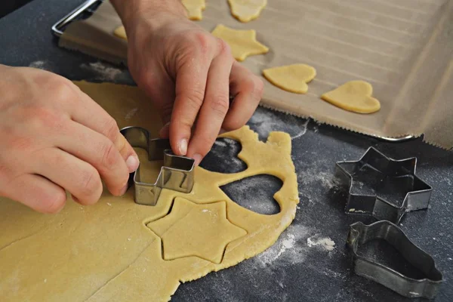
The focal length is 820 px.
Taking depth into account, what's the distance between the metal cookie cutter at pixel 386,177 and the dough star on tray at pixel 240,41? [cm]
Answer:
20.2 centimetres.
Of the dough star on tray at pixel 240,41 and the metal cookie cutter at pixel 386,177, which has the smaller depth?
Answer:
The metal cookie cutter.
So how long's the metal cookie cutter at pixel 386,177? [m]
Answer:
0.075 metres.
